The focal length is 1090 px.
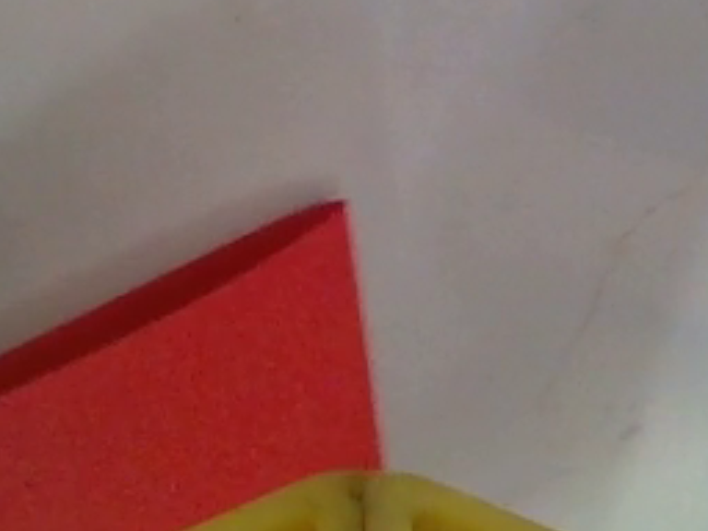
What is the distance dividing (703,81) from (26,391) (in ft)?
0.415

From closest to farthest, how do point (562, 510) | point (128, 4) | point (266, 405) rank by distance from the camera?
point (128, 4) < point (266, 405) < point (562, 510)

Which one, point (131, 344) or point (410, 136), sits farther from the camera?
point (410, 136)

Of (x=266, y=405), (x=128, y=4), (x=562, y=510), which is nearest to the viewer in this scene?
(x=128, y=4)

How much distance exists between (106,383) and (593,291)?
9.1cm

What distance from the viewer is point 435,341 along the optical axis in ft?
0.517

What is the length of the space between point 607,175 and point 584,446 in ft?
0.164

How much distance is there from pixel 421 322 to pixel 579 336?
40mm

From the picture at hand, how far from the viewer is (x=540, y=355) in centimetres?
17.7

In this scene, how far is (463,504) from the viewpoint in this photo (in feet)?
0.286

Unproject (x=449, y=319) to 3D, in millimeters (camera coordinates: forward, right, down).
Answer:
(158, 14, 7)

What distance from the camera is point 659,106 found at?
17.8cm

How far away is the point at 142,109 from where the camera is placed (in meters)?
0.113

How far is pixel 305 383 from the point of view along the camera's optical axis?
0.460ft

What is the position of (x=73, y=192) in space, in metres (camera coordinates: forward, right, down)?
(0.110, -0.029, -0.008)

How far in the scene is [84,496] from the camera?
0.122 metres

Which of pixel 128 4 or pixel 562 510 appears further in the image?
pixel 562 510

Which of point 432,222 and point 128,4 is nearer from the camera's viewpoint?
point 128,4

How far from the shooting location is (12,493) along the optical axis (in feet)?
0.379

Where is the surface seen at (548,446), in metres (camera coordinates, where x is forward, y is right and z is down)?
(0.187, 0.033, 0.030)

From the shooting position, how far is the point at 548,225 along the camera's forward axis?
16.8 centimetres

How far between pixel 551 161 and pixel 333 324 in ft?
0.150
